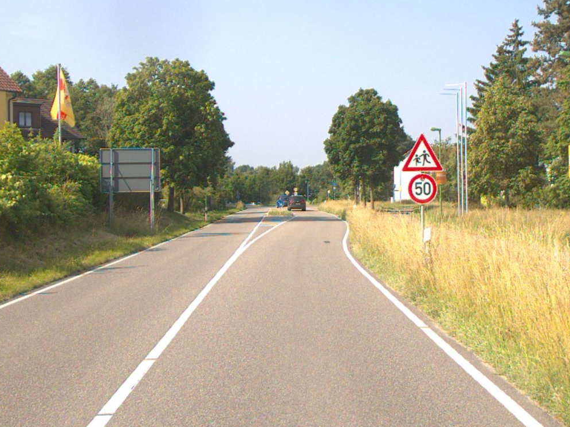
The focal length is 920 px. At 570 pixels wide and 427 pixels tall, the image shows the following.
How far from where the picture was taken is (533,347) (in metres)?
8.11

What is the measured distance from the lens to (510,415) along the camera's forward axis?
6.53 m

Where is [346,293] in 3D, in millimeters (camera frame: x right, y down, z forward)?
(998, 1234, 14876)

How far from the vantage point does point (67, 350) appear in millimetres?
9546

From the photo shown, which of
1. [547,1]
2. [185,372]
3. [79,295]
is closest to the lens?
[185,372]

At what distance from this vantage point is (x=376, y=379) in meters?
7.86

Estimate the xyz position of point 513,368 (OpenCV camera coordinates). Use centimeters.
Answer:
(203, 132, 823)

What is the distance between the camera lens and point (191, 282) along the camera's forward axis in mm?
16916

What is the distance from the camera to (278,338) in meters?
10.0

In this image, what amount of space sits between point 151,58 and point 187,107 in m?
4.07

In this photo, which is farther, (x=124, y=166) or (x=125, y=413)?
(x=124, y=166)

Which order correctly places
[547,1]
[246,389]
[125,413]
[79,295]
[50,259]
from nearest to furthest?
[125,413], [246,389], [79,295], [50,259], [547,1]

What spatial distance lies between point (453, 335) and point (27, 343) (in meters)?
4.75

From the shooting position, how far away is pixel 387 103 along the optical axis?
79136 millimetres

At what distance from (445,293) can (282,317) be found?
211 centimetres

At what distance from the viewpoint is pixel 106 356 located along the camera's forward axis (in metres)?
9.14

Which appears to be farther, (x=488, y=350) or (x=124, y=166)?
(x=124, y=166)

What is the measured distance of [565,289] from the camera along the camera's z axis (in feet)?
24.3

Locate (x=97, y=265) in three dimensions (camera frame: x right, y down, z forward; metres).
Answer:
(-4.61, 1.21, 22.80)

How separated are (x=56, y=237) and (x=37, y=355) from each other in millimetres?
19386

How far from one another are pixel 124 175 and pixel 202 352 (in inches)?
1217

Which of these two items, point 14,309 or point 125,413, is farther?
point 14,309

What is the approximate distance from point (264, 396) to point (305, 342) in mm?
2767
